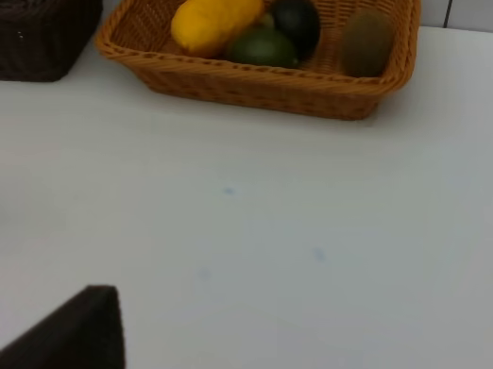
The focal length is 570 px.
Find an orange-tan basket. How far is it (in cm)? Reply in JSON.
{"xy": [135, 39], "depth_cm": 58.1}
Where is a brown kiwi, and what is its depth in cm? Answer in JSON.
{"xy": [368, 34], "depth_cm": 56.0}
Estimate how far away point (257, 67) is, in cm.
50.5
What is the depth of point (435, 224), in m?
0.47
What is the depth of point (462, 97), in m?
0.58
